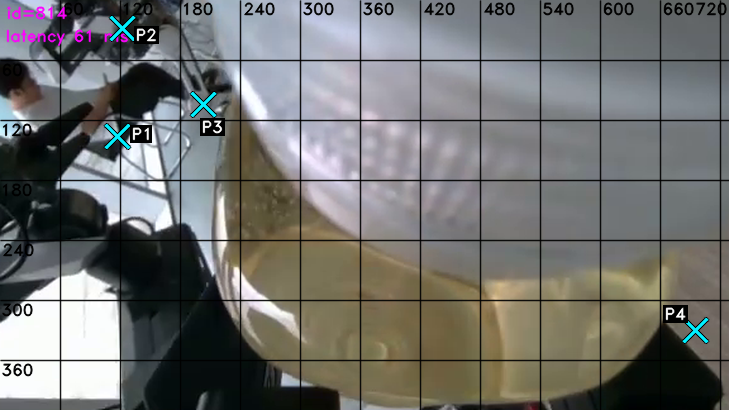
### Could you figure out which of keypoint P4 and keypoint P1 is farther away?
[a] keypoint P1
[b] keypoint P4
[a]

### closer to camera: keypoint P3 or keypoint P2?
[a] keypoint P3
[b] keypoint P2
[b]

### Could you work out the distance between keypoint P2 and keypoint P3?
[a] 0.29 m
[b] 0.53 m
[b]

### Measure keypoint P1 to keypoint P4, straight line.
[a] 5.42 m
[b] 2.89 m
[b]

